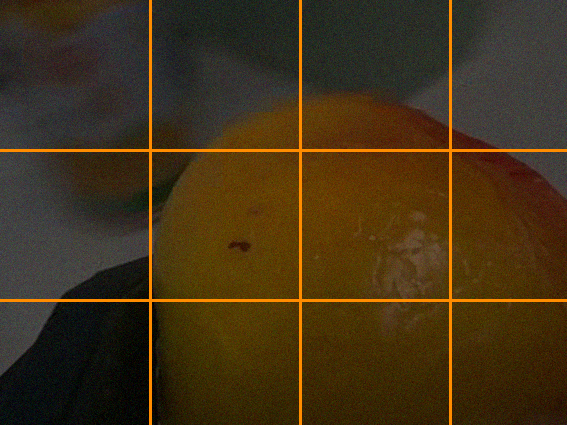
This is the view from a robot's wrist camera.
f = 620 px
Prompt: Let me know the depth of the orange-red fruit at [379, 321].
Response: It's roughly 6.7cm from the lens.

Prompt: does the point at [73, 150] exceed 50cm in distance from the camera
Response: No.

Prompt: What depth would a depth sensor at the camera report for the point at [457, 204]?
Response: About 7.2cm from the camera.

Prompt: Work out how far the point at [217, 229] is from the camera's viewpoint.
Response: That's 7.6cm.

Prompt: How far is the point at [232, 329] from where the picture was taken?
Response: Depth: 7.1cm.

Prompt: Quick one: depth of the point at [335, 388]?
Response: It's 6.8cm away.

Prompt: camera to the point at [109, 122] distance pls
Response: The depth is 26.6cm.

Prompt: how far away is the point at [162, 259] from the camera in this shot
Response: It's about 8.2cm away.

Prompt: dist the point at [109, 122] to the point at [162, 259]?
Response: Estimated: 19.7cm.

